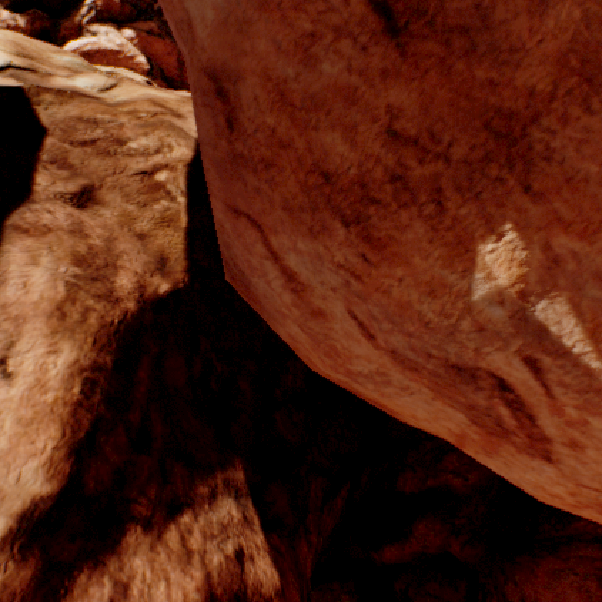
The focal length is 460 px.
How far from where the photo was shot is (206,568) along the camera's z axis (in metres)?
5.97

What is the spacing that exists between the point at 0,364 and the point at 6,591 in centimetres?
194

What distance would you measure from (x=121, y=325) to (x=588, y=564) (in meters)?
8.19

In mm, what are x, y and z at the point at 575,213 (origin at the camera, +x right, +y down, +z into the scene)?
(1740, -557, 2684)

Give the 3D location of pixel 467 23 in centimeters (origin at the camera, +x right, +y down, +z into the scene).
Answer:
(104, -174, 259)

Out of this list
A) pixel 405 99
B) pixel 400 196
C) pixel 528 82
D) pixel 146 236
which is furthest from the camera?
pixel 146 236

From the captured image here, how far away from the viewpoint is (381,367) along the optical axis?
3980 mm

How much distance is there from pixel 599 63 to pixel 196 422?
643 centimetres

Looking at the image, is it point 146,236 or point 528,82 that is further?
point 146,236

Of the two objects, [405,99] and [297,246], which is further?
[297,246]

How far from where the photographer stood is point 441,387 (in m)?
3.73

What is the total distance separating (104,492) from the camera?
208 inches

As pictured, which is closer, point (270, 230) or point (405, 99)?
point (405, 99)

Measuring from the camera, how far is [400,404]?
169 inches

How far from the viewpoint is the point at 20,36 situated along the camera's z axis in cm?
922

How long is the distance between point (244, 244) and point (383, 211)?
5.65 ft

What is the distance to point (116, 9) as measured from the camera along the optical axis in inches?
755

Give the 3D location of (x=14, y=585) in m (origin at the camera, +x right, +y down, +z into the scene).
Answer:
(-2.34, 2.32, 4.38)

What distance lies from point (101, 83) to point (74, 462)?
6.83 metres

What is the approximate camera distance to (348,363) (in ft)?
13.7

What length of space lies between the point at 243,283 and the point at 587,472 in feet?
11.7

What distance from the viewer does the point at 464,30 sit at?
262cm

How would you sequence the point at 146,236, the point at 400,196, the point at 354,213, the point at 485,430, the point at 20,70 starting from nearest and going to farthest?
the point at 400,196
the point at 354,213
the point at 485,430
the point at 146,236
the point at 20,70
